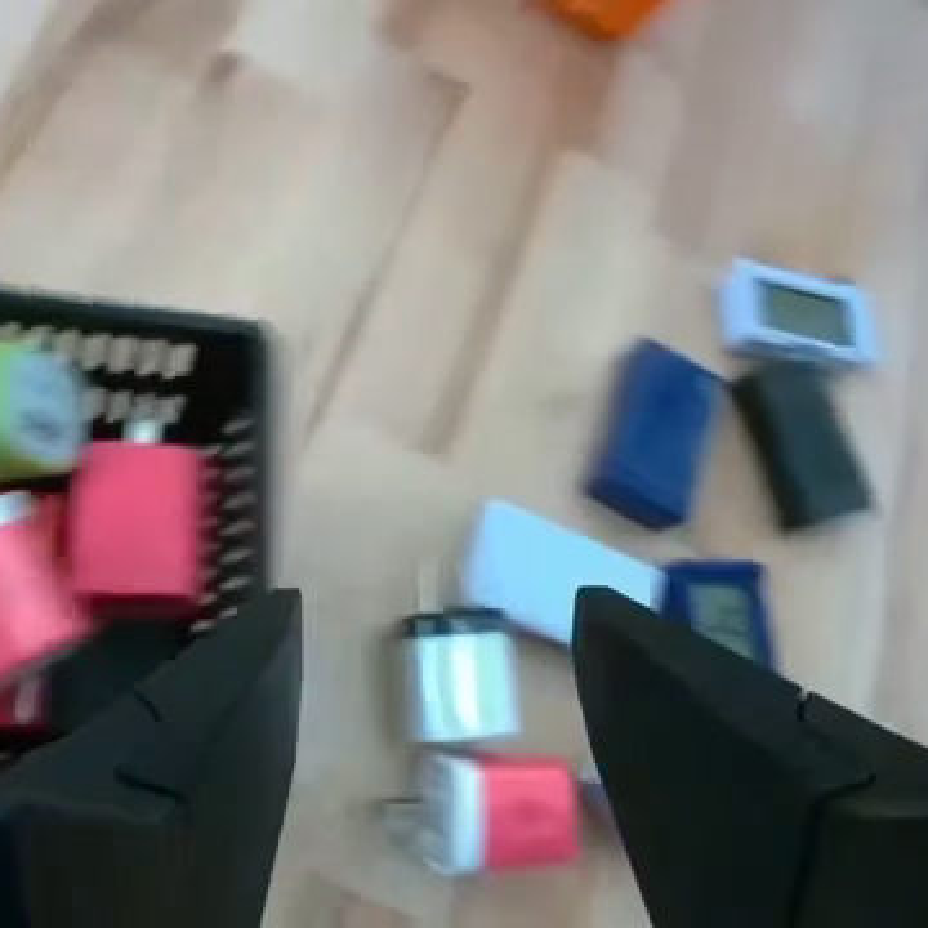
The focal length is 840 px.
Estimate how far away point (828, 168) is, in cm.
38.5
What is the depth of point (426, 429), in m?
0.28
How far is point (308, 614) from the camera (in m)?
0.24
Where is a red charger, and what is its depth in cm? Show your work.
Location: (140, 478)
Opposite edges: (133, 616), (137, 421)
Apparent size = sqrt((137 - 133)^2 + (616 - 421)^2) = 195 px
Actual size: about 5.0 cm
Depth = focal length * actual size / apparent size = 840 * 5.0 / 195 = 21.5 cm
